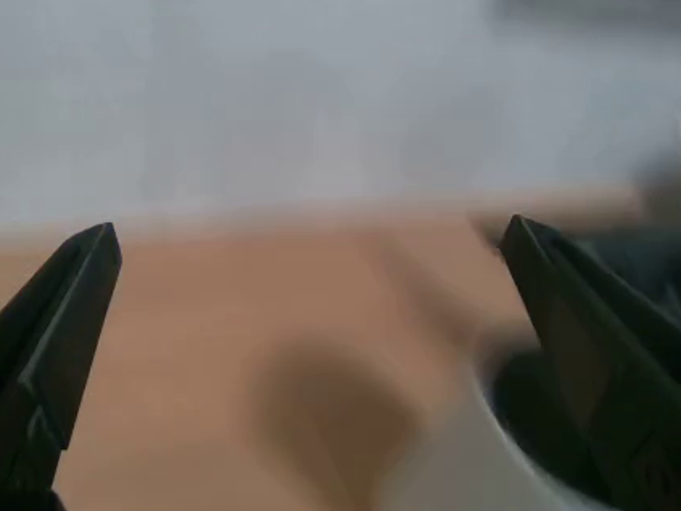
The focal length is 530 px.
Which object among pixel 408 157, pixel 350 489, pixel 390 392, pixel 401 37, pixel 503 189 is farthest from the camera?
pixel 503 189

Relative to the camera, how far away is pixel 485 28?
0.764 meters

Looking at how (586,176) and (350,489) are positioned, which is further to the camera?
(586,176)

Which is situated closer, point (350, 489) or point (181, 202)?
point (350, 489)

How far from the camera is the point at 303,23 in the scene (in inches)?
24.44

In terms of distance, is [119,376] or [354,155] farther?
[354,155]

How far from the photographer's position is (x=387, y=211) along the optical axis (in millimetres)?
889

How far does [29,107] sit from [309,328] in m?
0.398

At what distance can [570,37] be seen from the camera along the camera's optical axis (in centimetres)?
86.6

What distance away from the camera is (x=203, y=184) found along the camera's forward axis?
28.14 inches

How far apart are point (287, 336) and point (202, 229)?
0.700 feet

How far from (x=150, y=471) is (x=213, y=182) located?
41.3 centimetres

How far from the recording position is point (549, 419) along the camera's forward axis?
1.106 feet

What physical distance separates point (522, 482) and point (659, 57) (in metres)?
0.979

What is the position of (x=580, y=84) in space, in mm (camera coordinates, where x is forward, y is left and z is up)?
(963, -417, 299)

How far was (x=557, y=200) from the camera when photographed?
1.151m

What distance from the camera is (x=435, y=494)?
0.371m

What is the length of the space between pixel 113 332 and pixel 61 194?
21.9cm

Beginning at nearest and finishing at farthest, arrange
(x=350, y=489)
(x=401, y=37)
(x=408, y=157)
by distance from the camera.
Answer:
(x=350, y=489), (x=401, y=37), (x=408, y=157)

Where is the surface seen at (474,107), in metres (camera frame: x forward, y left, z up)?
(0.868, -0.213, 0.238)

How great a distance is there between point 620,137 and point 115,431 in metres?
1.130

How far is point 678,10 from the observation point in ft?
2.606

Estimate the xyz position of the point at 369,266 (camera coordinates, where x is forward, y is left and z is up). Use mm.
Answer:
(749, -40, -16)
